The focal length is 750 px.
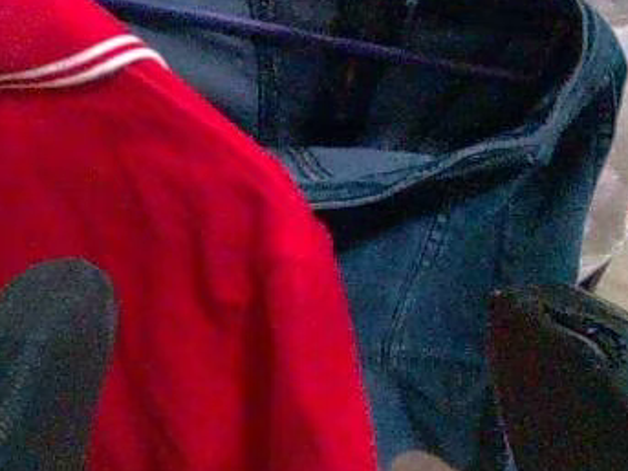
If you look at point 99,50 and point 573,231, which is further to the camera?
point 573,231

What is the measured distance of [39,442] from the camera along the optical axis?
0.069 m

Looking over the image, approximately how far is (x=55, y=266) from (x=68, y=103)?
15.1cm

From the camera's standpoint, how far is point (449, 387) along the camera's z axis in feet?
1.300

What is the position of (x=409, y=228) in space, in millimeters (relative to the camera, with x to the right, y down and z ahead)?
(43, -3, 351)

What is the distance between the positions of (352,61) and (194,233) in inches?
6.97

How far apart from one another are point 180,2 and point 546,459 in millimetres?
325

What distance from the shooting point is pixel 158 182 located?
9.27 inches

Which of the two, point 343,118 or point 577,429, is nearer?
point 577,429

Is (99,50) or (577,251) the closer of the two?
(99,50)

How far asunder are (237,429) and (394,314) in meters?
0.128

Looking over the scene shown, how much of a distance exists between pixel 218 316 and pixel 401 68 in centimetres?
18.7

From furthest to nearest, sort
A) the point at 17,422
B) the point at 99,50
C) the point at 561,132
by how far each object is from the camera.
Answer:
the point at 561,132
the point at 99,50
the point at 17,422

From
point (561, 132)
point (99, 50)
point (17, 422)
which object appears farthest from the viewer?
point (561, 132)

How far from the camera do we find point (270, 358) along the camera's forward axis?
9.84 inches

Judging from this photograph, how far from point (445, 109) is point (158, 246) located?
0.197 metres

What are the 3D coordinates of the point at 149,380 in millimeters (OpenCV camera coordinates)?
(-60, 53, 269)

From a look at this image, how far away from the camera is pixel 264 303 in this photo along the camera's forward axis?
0.796 feet

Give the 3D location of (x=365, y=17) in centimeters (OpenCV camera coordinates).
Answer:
(2.5, -10.7, 37.3)

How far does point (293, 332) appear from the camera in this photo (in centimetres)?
23.9

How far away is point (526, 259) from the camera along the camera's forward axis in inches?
14.20

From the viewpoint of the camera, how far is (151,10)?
0.360 m

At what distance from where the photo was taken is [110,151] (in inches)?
9.25
